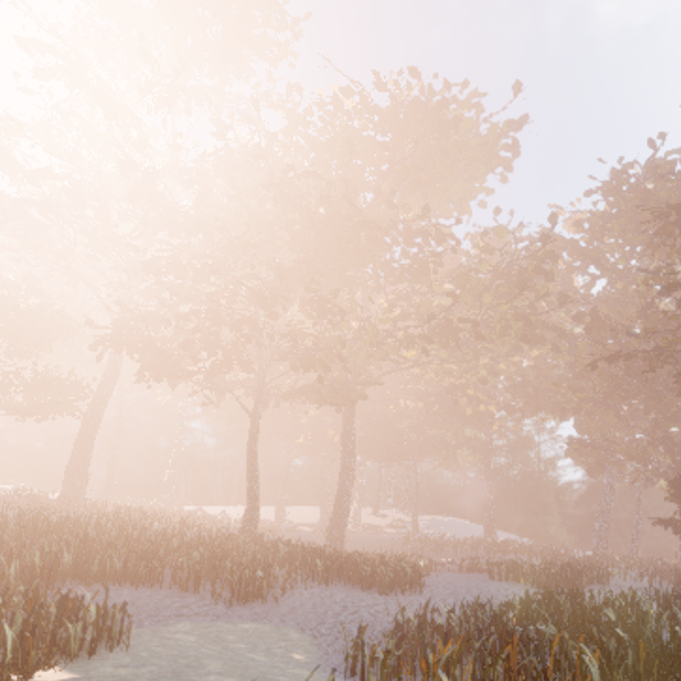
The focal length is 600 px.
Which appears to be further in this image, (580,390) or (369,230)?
(580,390)

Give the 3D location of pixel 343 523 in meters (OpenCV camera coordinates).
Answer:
(0.30, 12.96, 41.30)

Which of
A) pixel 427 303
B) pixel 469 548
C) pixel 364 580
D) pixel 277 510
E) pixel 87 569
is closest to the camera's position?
pixel 87 569

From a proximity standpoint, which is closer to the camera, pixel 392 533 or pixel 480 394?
pixel 480 394

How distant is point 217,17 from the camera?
141 feet

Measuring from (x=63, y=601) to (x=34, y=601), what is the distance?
1456mm

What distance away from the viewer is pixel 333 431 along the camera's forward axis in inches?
2510

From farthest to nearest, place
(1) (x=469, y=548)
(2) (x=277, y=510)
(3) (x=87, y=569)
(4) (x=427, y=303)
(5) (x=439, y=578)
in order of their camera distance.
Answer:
1. (2) (x=277, y=510)
2. (1) (x=469, y=548)
3. (4) (x=427, y=303)
4. (5) (x=439, y=578)
5. (3) (x=87, y=569)

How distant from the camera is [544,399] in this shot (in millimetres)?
55708

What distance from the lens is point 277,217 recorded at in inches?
1383

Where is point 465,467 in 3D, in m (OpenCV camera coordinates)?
(14.18, 14.37, 65.78)

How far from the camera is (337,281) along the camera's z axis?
39972mm

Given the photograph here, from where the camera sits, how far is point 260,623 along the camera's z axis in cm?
1721

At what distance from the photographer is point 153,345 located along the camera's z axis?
3233 centimetres

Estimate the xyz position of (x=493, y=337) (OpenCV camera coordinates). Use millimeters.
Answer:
(11321, -90, 43589)

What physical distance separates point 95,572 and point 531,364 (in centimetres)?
4095

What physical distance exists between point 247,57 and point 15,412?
31292 millimetres

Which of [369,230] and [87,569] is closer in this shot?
[87,569]

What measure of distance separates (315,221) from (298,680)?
86.6ft

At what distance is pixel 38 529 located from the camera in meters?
23.2

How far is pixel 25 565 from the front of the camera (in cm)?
1870

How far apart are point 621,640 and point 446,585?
1590cm

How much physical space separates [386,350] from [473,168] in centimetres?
2129
